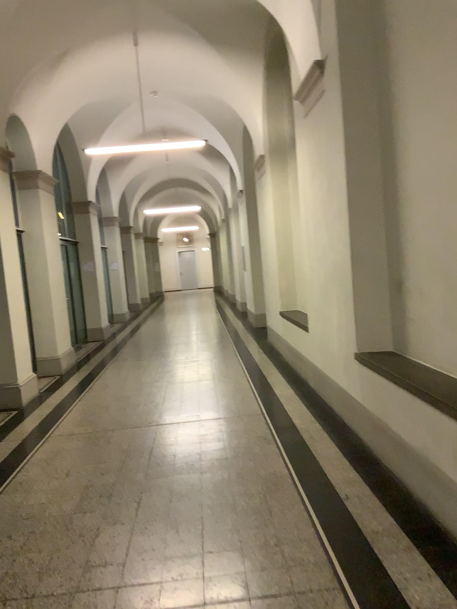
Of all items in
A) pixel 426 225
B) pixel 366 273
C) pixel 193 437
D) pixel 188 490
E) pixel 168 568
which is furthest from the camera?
pixel 193 437

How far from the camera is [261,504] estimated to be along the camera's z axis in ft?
10.1

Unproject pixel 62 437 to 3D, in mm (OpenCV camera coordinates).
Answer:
(-1501, 1269, 4598)

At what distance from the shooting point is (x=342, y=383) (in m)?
4.38

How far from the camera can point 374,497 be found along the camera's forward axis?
3027 mm

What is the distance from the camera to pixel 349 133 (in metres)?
3.77

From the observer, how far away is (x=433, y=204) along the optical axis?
299 centimetres

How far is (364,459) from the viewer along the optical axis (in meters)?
3.62

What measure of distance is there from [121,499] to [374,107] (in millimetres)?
3238

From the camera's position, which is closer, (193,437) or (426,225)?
(426,225)

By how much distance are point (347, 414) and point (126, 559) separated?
2.36 m

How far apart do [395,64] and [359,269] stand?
143cm

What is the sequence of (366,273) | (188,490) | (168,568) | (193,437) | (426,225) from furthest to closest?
1. (193,437)
2. (366,273)
3. (188,490)
4. (426,225)
5. (168,568)

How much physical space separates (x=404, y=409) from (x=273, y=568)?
4.05ft

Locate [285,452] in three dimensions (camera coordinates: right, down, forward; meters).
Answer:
(0.44, 1.17, 3.85)

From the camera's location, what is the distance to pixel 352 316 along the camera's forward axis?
394cm

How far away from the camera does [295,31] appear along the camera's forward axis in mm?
4316

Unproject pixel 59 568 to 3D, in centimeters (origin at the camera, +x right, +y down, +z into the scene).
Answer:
(-85, 137, 257)

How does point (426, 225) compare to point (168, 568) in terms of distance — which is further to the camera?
point (426, 225)

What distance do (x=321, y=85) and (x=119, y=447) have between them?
11.3ft

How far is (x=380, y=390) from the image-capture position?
11.4 feet

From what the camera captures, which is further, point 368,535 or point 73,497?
point 73,497

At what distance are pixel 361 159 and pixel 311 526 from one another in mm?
2542
